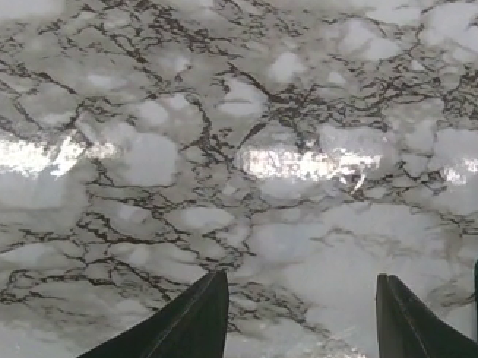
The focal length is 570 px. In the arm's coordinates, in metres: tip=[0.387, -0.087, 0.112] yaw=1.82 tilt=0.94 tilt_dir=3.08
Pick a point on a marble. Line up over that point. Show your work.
Marble: at (307, 78)
Where the gripper would land: (222, 262)
Gap right in the image ≈ 0.036 m
Gap up in the image ≈ 0.078 m
Image right, in the arm's axes = (cos(yaw), sin(yaw)) = (cos(1.82), sin(1.82)) = (-0.247, 0.969)
Image up, in the arm's axes = (-sin(yaw), cos(yaw)) = (-0.969, -0.247)
Move = gap right · image right + gap up · image up = 0.036 · (-0.247, 0.969) + 0.078 · (-0.969, -0.247) = (-0.084, 0.016) m
New position = tip + move = (0.387, -0.087) + (-0.084, 0.016) = (0.303, -0.071) m
Distance to move = √((-0.084)² + 0.016²) = 0.086 m
Lined up before moving (within 0.02 m)? 0.086 ≥ 0.02, so no
